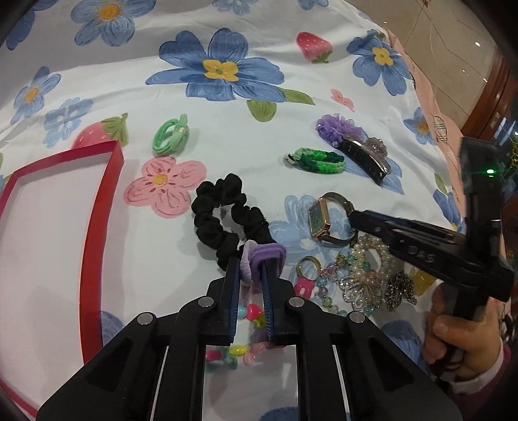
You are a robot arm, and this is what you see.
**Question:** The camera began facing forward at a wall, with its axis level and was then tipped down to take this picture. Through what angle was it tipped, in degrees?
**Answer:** about 55°

